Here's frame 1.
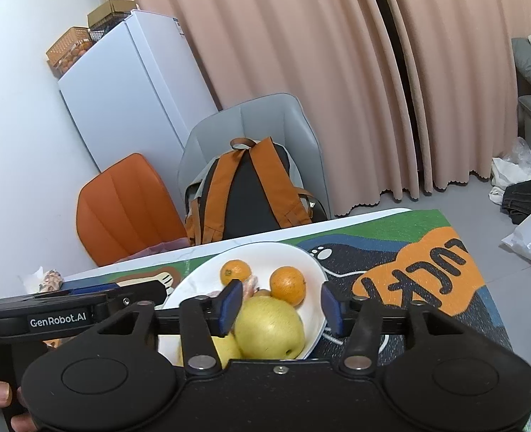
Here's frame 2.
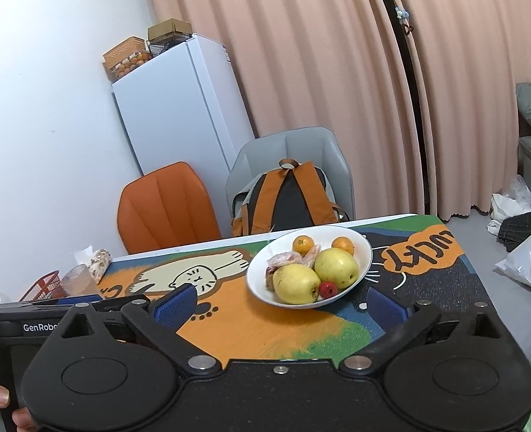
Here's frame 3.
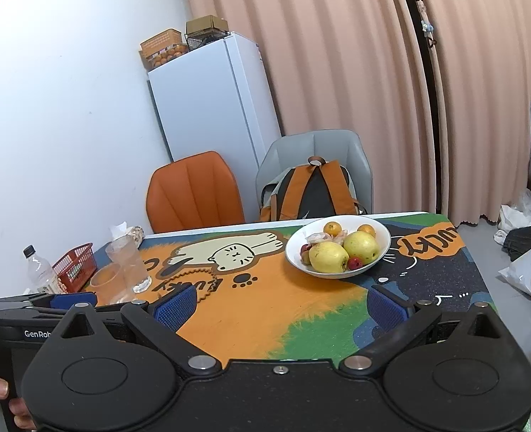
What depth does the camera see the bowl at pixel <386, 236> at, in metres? 0.468 m
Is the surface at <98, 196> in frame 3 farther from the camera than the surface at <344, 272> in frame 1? Yes
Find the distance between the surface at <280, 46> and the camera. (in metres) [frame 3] 1.402 m
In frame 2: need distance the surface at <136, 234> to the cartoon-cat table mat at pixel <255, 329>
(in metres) 0.981 m
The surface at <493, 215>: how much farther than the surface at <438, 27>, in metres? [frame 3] 0.403 m
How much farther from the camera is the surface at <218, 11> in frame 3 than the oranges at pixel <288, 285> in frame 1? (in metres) 1.133 m
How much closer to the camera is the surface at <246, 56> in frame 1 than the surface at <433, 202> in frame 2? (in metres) 0.306 m
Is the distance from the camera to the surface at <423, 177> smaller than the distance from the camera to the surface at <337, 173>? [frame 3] No
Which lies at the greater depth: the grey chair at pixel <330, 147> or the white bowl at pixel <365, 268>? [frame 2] The grey chair
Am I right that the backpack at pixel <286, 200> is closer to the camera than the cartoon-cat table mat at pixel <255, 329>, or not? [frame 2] No
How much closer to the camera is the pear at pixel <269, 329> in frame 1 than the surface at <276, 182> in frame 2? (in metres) 0.677 m
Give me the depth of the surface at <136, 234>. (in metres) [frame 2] 1.143 m
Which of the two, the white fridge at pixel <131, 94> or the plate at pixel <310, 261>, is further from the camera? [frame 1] The white fridge
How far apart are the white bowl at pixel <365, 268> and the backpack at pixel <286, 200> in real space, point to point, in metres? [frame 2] 0.496 m
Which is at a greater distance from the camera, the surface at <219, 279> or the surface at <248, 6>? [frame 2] The surface at <248, 6>
